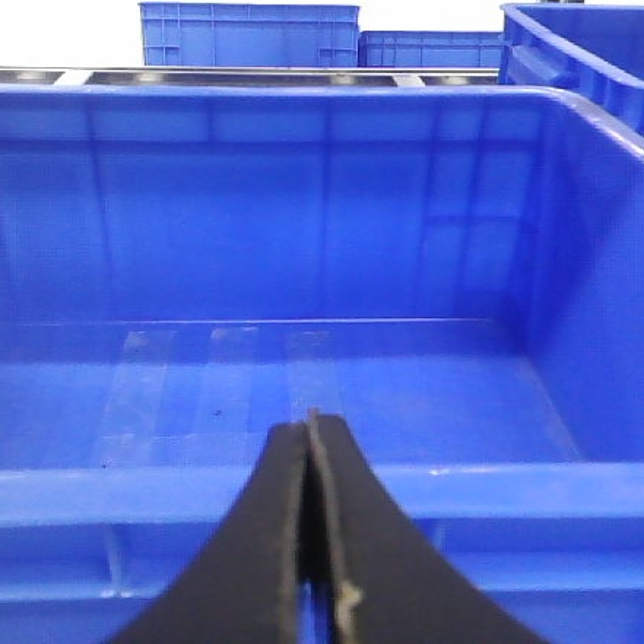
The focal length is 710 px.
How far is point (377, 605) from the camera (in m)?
0.067
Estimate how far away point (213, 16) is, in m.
1.080
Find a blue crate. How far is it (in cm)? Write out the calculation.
Location: (184, 34)
Opposite edges: (143, 35), (358, 35)
Size in the image = 358 − 143 = 215 px
Actual size ≈ 32.5 cm
Distance from the camera = focal length × actual size ÷ size in the image = 710 × 32.5 ÷ 215 = 107.3 cm
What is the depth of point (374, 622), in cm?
6.4
